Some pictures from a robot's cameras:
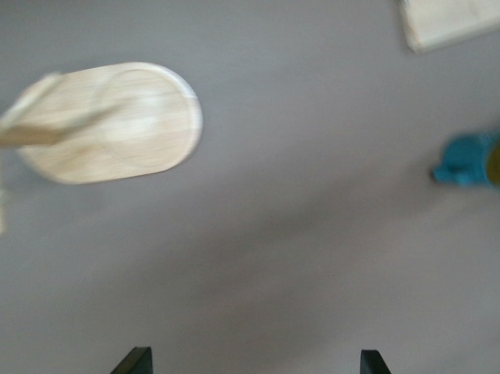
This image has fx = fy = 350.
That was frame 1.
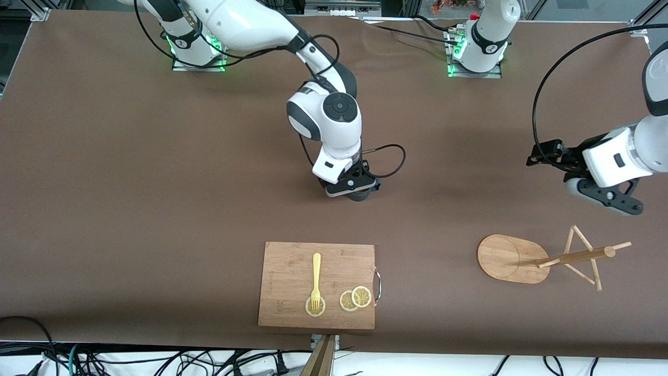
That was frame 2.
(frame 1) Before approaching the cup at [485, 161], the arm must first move 28.2 centimetres right and 11.6 centimetres up.
